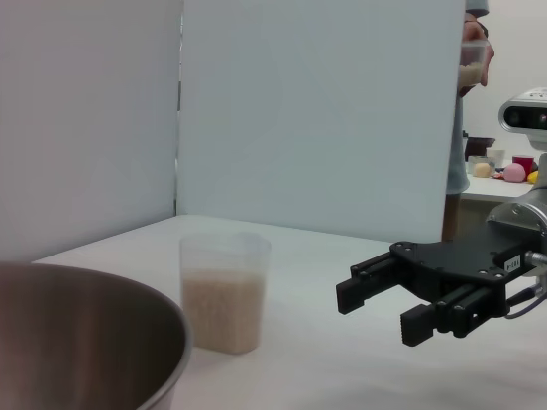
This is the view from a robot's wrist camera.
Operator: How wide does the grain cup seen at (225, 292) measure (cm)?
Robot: roughly 6.0 cm
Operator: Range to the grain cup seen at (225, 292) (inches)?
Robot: 16.4 in, roughly.
